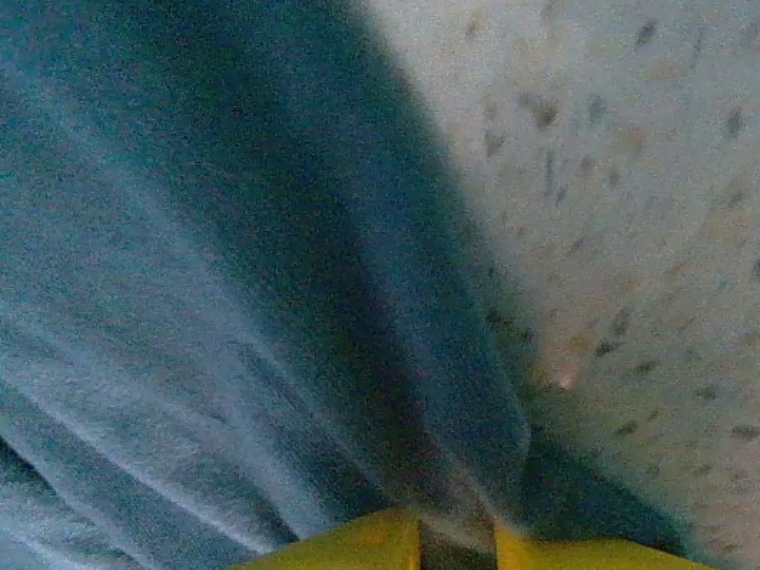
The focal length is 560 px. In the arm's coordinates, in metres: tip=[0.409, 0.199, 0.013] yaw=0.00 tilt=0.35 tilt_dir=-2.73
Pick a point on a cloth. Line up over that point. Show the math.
Cloth: at (245, 361)
Where the gripper would land: (461, 533)
Error right in the image ≈ -0.033 m
Error up in the image ≈ 0.030 m
Image right, in the arm's axes = (cos(yaw), sin(yaw)) = (cos(0.00), sin(0.00)) = (1.000, 0.000)
Image up, in the arm's axes = (-sin(yaw), cos(yaw)) = (0.000, 1.000)
Move = error right × image right + error up × image up = -0.033 × (1.000, 0.000) + 0.030 × (0.000, 1.000) = (-0.033, 0.030) m
Goal = tip + move = (0.409, 0.199) + (-0.033, 0.030) = (0.376, 0.229) m
Distance to move = √((-0.033)² + 0.030²) = 0.045 m
Lined up before moving (within 0.02 m)? 0.045 ≥ 0.02, so no
